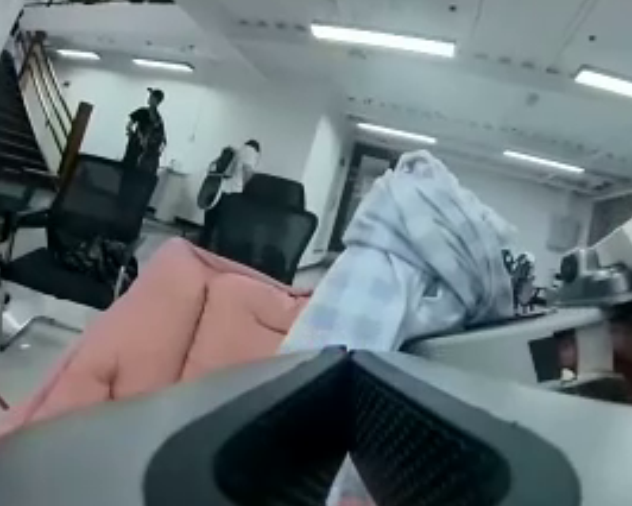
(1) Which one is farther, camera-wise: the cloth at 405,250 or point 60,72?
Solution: Point 60,72.
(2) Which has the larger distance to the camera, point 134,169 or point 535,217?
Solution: Point 535,217.
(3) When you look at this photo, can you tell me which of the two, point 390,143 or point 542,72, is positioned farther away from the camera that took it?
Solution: Point 390,143.
